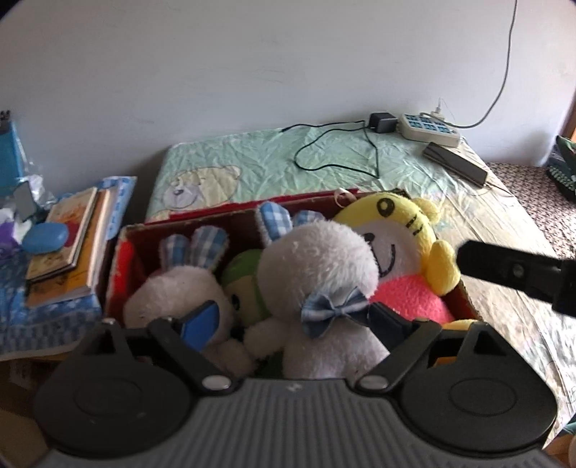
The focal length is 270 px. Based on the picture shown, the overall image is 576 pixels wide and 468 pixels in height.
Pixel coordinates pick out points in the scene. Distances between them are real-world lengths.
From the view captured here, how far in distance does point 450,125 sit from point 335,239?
655 mm

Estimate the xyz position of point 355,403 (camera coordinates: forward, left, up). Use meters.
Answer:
(0.053, -0.014, -0.038)

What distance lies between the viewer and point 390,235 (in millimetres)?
203

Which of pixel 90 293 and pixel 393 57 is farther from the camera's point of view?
pixel 393 57

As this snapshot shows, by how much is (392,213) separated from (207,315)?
0.161 m

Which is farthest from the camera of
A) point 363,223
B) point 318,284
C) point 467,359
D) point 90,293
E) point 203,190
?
point 203,190

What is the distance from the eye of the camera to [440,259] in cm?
18.5

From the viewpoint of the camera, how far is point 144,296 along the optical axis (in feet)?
0.480

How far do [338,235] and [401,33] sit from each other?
0.610 meters

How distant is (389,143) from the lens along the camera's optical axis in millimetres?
566

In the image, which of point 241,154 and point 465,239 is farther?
point 241,154

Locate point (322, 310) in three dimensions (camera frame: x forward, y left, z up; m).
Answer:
(0.143, -0.014, -0.039)

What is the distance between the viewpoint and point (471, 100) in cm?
61.4

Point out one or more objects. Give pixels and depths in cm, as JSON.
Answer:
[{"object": "red box", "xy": [121, 266], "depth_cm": 20.5}, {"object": "green toy", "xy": [245, 274], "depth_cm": 21.0}, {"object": "bed", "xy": [504, 230], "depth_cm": 39.8}]

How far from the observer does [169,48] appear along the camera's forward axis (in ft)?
1.297

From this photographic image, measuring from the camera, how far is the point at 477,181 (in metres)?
0.477

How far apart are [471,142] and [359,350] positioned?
917 mm

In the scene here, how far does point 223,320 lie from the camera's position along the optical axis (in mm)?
165
